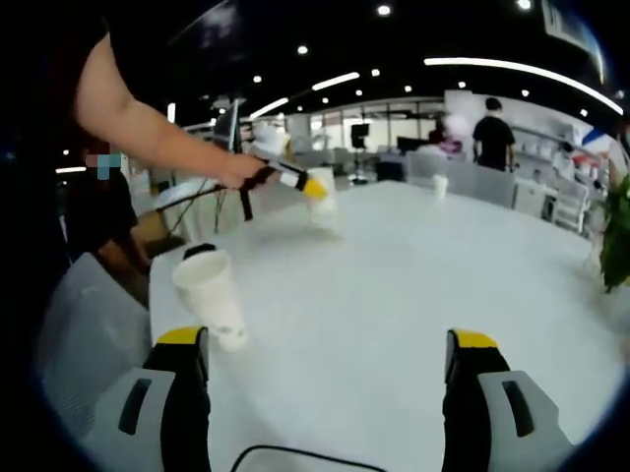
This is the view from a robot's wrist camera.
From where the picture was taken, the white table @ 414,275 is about 33.7 centimetres away.
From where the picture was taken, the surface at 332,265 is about 39.1 centimetres away.
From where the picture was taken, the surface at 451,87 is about 316.4 centimetres away.
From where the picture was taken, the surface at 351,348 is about 22.0 centimetres away.
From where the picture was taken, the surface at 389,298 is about 29.4 centimetres away.
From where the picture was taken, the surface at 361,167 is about 529.9 centimetres away.
